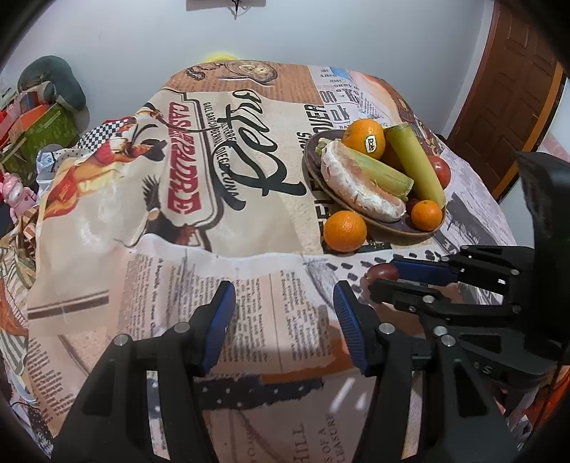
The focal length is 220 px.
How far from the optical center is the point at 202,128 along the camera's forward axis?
0.942ft

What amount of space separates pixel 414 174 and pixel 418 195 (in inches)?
0.99

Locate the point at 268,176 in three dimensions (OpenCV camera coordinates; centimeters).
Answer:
(-1.9, -5.8, 23.1)

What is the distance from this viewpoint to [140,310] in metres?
0.116

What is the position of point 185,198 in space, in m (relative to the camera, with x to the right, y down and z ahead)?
(-0.100, -0.031, 0.200)

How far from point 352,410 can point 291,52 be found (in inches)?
55.55

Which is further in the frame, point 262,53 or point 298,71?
point 262,53

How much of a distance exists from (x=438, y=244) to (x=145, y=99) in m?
1.444

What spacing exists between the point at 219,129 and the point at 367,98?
0.348 meters

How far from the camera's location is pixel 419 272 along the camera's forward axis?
0.474 feet

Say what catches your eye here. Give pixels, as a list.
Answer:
- wooden door (513, 82)

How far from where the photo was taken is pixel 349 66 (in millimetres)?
1073

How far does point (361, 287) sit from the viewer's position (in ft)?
0.543

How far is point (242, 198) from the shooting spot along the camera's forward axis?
210 mm

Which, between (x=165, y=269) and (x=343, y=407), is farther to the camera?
(x=165, y=269)

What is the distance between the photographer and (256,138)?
28.1 cm

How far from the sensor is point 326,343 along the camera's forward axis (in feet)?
0.437

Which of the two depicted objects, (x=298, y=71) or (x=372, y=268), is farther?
(x=298, y=71)
